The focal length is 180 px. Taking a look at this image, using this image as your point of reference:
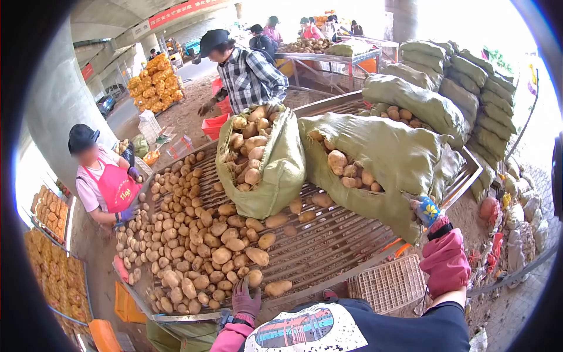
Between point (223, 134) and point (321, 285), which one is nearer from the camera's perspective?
point (321, 285)

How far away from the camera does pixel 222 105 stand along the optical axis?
2.91 meters

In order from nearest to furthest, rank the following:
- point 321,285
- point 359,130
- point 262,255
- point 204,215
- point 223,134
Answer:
point 321,285
point 262,255
point 359,130
point 204,215
point 223,134

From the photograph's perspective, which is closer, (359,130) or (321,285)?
(321,285)

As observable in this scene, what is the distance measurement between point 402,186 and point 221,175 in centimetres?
69.1

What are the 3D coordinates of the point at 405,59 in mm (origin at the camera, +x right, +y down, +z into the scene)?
(1865, -1922, 2055)

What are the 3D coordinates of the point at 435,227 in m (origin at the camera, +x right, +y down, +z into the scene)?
(0.356, 0.127, 0.328)

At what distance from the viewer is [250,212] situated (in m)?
0.73

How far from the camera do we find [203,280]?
1.869ft

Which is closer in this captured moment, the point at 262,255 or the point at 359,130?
the point at 262,255

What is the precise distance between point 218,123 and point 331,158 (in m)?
1.60

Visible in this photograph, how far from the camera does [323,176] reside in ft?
2.36

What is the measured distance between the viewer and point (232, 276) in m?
0.59

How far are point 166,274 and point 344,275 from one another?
0.72 metres

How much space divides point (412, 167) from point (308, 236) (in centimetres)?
47.7

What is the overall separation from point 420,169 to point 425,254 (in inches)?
11.31

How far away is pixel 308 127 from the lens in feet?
2.71

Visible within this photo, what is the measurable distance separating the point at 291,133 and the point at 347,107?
2.246ft

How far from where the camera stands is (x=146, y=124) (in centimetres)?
263.8

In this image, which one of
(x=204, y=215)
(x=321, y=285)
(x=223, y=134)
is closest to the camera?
(x=321, y=285)

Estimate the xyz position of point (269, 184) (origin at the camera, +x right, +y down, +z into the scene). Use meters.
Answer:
(-0.082, 0.030, 0.646)

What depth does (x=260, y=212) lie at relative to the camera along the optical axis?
0.71 meters

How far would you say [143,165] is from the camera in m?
2.02
